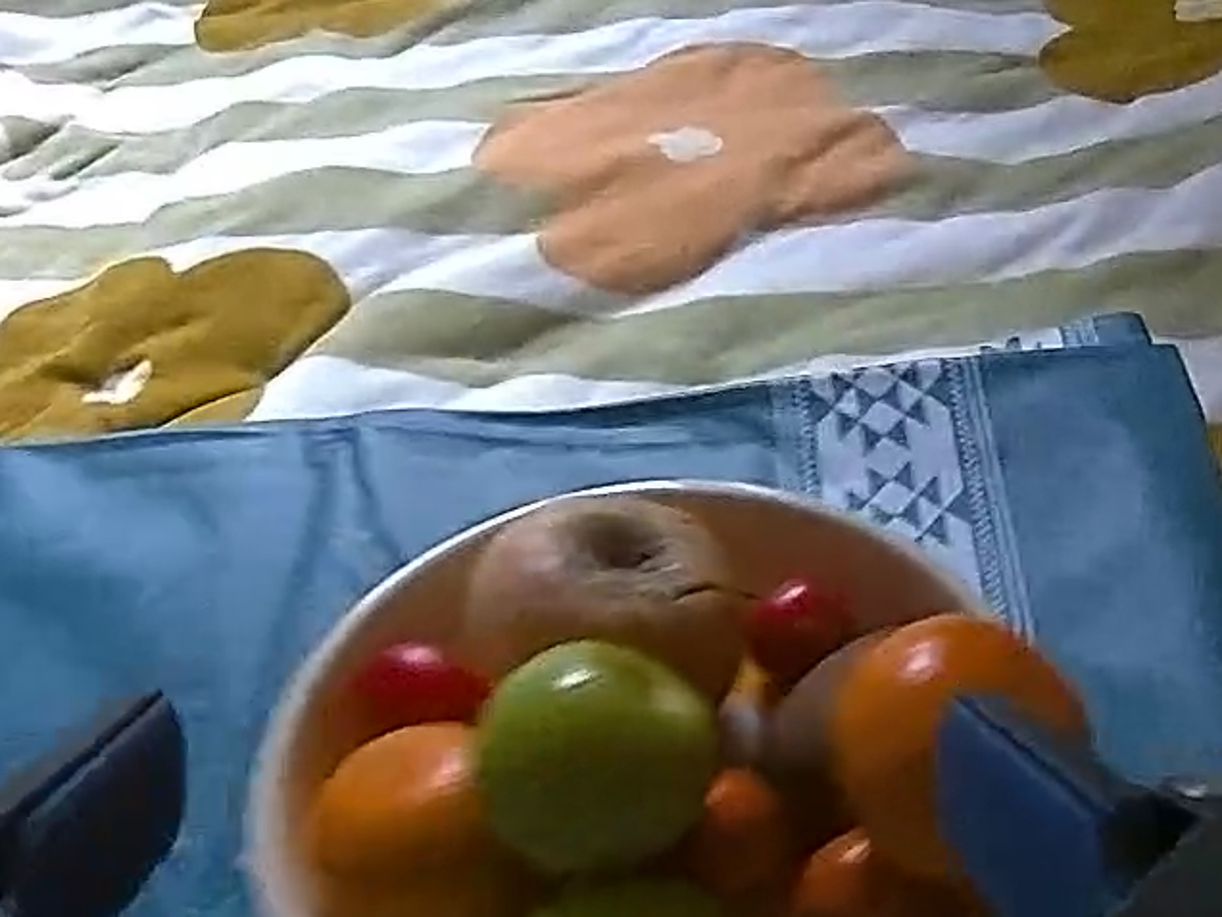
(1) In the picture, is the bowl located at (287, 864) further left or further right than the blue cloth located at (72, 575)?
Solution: Right
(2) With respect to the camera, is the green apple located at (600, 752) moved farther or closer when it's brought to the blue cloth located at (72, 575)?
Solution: Farther
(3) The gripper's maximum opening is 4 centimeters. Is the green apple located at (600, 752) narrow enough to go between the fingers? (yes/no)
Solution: No
